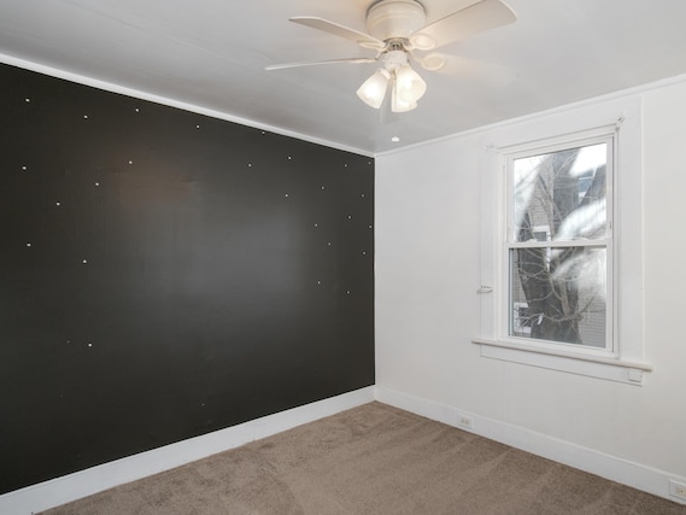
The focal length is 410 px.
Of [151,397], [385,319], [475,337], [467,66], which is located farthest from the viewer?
[385,319]

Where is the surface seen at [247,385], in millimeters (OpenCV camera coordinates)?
(-695, 936, 3023)

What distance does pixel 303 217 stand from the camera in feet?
11.1

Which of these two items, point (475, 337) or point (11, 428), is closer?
point (11, 428)

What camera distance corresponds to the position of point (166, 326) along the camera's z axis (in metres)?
2.66

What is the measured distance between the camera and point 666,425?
227 cm

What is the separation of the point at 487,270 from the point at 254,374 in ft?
6.27

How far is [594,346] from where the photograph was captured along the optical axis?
8.55 ft

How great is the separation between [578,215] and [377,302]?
1885 mm

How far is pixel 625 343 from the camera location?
242cm

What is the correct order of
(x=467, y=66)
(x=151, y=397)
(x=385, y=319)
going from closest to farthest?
(x=467, y=66) < (x=151, y=397) < (x=385, y=319)

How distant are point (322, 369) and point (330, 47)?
2489 mm

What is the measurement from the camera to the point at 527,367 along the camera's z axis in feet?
9.42

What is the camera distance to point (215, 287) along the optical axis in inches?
114

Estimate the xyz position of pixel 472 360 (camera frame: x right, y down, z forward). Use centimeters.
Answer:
(101, 80, 318)

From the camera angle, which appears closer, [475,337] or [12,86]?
[12,86]

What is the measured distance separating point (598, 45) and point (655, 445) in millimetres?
2194

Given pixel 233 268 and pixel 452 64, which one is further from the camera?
pixel 233 268

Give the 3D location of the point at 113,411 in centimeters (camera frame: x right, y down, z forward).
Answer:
(-134, 91, 244)

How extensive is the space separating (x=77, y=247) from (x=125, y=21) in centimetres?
124

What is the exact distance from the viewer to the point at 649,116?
2.35 meters

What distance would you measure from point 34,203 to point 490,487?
2997 millimetres

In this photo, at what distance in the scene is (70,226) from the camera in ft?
7.60
